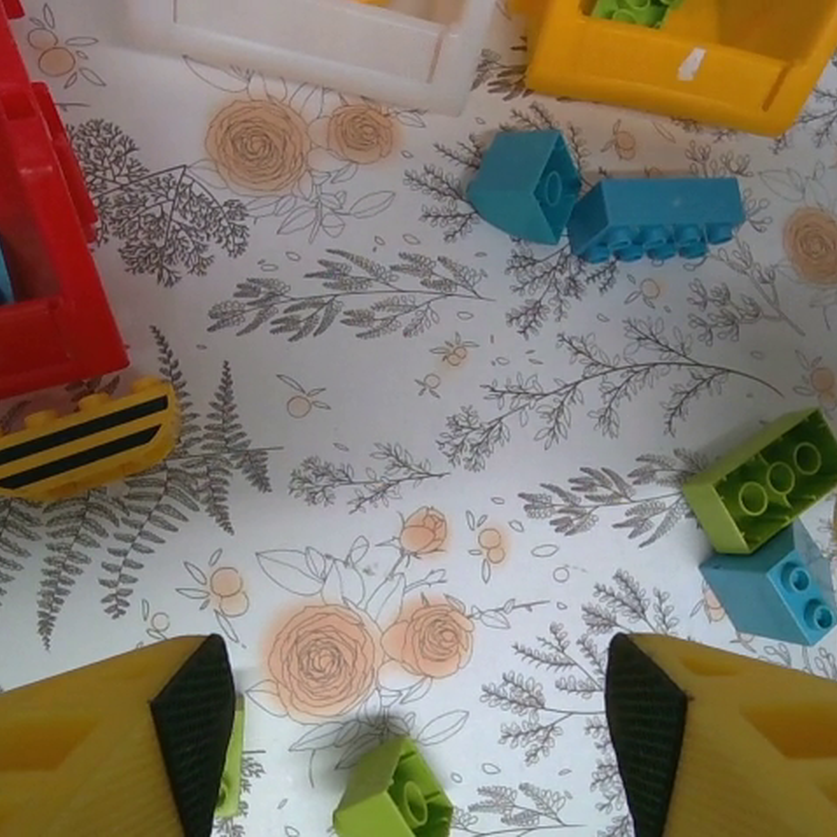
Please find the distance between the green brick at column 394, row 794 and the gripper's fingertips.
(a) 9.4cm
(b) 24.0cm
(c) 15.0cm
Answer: (c)
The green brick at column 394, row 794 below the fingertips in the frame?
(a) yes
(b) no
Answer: (a)
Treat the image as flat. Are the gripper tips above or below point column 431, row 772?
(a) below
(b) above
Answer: (b)
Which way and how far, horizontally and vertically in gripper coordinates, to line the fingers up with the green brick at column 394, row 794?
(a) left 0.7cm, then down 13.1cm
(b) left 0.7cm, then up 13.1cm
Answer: (a)
